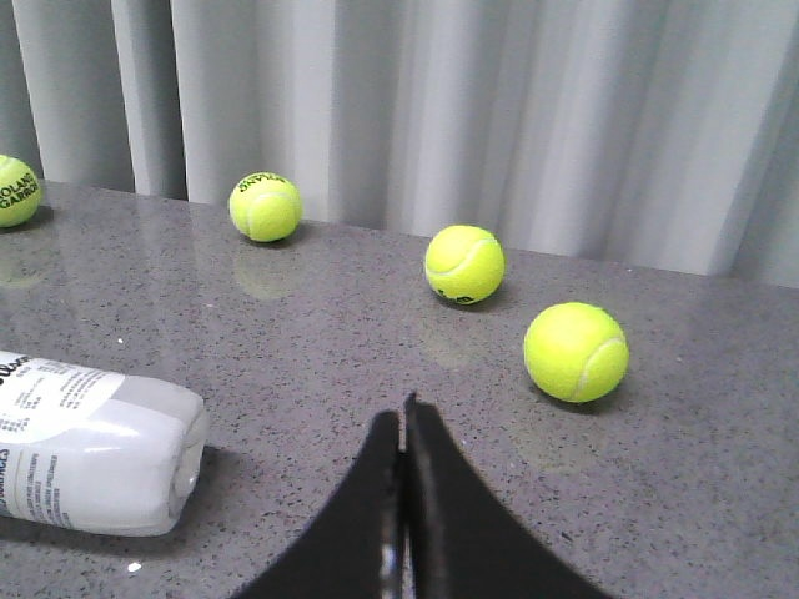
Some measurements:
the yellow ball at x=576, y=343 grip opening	7 centimetres
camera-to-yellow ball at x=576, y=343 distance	39 centimetres
